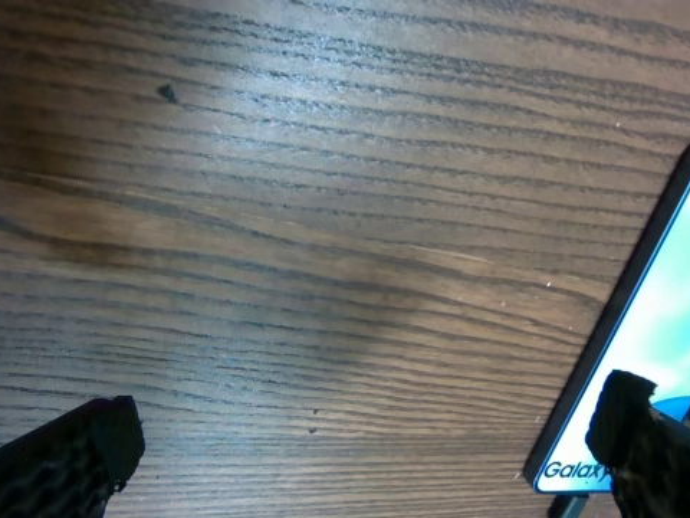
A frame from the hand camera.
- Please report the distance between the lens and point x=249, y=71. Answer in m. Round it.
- 0.11 m.
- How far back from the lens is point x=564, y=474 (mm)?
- 204 mm.
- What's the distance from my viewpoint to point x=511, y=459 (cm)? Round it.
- 20 cm.
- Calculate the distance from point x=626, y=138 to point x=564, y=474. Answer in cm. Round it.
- 14 cm.
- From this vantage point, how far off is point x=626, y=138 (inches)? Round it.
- 6 in.
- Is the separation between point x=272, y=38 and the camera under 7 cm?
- No.
